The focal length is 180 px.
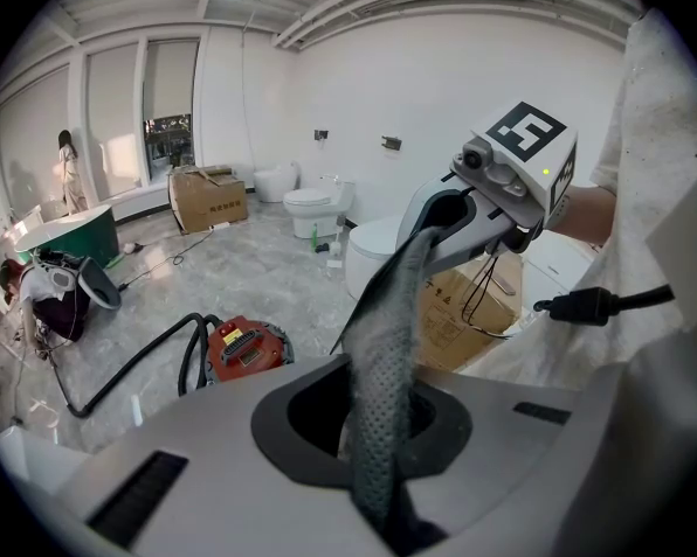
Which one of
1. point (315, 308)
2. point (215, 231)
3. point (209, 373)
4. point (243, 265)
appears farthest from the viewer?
point (215, 231)

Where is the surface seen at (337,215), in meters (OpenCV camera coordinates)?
(-0.124, -0.693, 1.858)

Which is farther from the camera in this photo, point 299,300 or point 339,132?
point 339,132

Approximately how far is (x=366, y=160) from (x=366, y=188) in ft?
1.007

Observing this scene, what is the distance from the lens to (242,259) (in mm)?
1410

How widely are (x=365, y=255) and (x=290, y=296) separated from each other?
0.622m

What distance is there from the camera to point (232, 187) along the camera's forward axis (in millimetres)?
1614

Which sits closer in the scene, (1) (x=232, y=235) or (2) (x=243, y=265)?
(2) (x=243, y=265)

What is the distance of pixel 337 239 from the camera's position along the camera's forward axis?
1833 millimetres

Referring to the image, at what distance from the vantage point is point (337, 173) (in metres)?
2.009

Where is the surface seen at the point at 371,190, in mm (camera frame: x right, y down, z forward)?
(245, -956, 1778)

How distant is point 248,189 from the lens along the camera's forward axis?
2611 mm

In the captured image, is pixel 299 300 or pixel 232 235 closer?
pixel 299 300

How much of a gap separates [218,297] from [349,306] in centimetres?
93.3

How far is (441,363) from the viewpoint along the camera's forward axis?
2.617ft

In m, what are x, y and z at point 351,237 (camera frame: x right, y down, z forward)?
(0.017, -0.245, 1.034)

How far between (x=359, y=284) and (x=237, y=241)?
1.325 m

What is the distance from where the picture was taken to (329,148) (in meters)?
1.930

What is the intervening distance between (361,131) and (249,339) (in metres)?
2.095

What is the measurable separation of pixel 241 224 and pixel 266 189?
0.858 meters

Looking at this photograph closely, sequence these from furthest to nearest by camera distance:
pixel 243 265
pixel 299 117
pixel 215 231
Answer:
1. pixel 299 117
2. pixel 215 231
3. pixel 243 265

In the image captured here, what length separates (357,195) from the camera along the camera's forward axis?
1938mm

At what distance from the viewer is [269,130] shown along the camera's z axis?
2163mm
